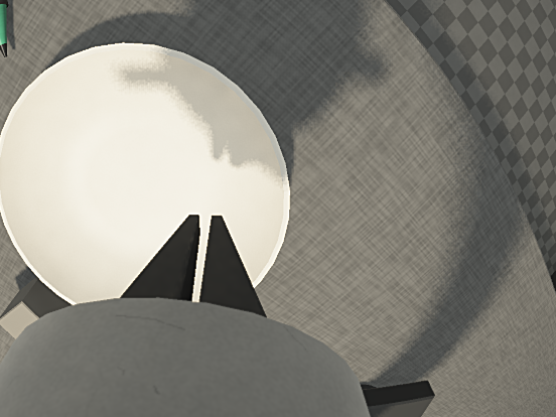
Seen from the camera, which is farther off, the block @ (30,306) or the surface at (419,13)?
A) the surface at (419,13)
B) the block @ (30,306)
A
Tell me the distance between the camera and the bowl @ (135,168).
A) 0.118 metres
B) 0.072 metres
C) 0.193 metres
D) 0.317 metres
C
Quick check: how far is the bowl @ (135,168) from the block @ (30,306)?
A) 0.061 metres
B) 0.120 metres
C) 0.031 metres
B
